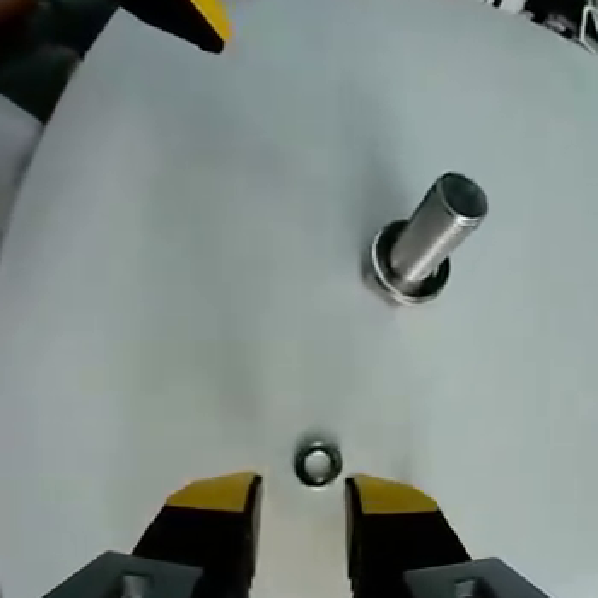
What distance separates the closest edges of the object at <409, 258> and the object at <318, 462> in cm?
6.1
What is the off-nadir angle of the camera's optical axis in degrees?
19
